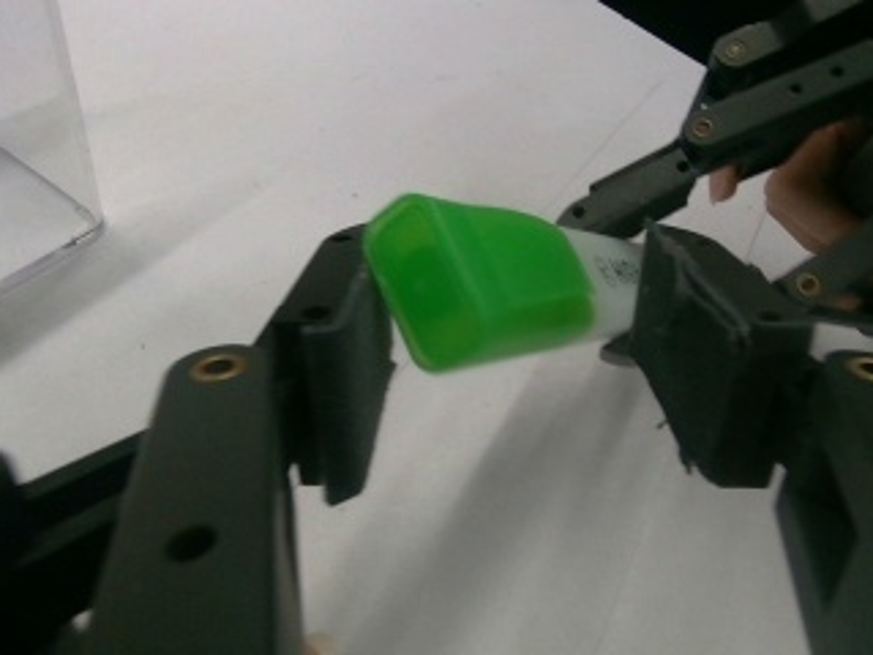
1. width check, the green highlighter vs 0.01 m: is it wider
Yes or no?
yes
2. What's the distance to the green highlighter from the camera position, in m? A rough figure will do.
The z-distance from the camera to the green highlighter is 0.10 m.
